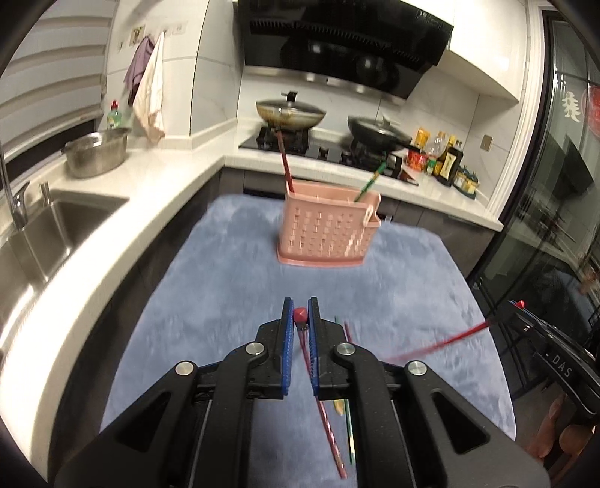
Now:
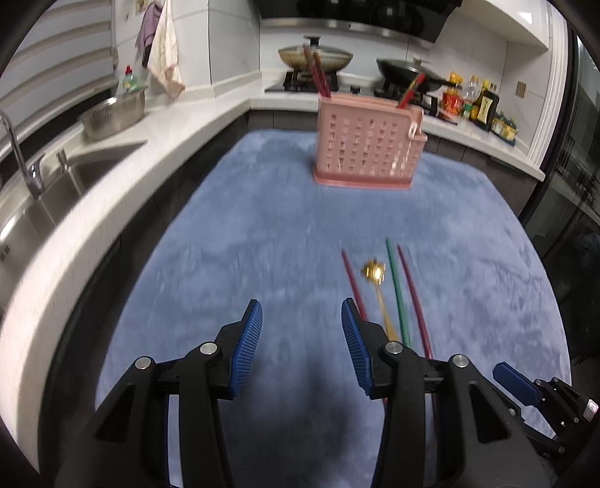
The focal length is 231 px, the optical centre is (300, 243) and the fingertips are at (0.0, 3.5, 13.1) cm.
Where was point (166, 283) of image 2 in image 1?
[155, 347]
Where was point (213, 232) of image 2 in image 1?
[192, 306]
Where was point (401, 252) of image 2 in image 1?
[347, 328]
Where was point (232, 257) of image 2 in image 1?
[209, 330]
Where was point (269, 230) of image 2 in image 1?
[238, 309]
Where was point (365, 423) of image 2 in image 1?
[317, 457]
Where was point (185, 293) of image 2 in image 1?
[173, 357]
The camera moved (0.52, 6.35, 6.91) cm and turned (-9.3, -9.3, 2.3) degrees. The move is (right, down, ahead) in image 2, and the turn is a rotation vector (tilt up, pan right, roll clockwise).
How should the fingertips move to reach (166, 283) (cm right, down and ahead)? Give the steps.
Match in image 1: (155, 347)
Lens distortion: too large to triangulate
Estimated depth: about 24.1 cm
Right of the camera: about -16.2 cm
Down from the camera: about 4.9 cm
From the fingertips = (right, down, depth) - fingertips = (-16.2, 4.9, 24.1) - (0.0, 3.5, 13.1) = (-16.2, 1.4, 11.0) cm
Is that point where the fingertips would close? no
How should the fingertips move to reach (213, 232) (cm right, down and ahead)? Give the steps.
Match in image 1: (192, 306)
Lens distortion: too large to triangulate
Estimated depth: about 29.9 cm
Right of the camera: about -11.9 cm
Down from the camera: about -1.4 cm
From the fingertips = (right, down, depth) - fingertips = (-11.9, -1.4, 29.9) - (0.0, 3.5, 13.1) = (-11.9, -4.9, 16.8) cm
Is that point where the fingertips would close? no
